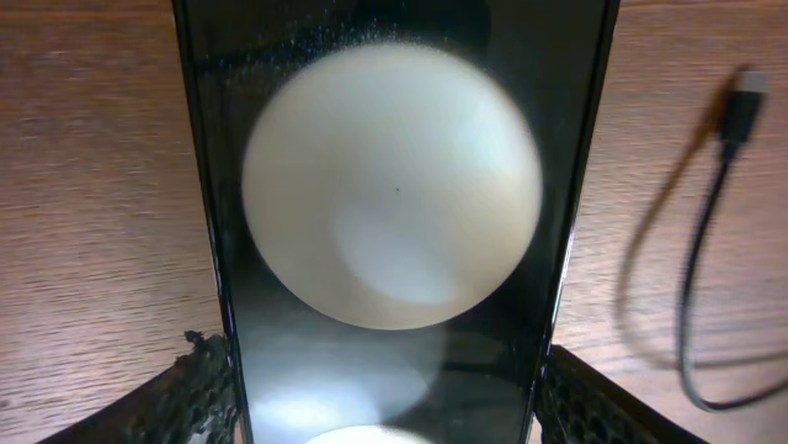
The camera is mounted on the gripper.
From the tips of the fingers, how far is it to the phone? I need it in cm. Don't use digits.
One centimetre
